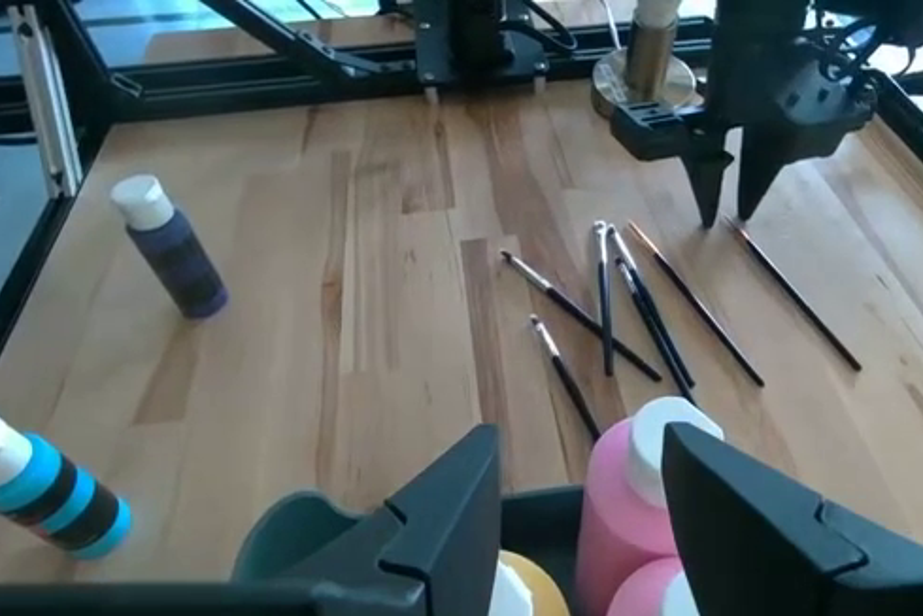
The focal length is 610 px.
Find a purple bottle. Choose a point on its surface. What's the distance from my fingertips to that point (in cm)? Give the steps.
Where the fingertips would meet: at (594, 444), depth ≈ 10.9 cm
Purple bottle: at (174, 246), depth ≈ 38.0 cm
Forward = object depth - fingertip depth = 38.0 - 10.9 = 27.1 cm
Right of the fingertips ≈ -23.7 cm
Down from the fingertips ≈ -7.7 cm
Distance = √(forward² + right² + down²) = √(27.1² + (-23.7)² + (-7.7)²) = 36.8 cm
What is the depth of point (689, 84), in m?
0.570
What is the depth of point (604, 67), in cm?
58.0
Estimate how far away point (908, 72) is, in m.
0.558
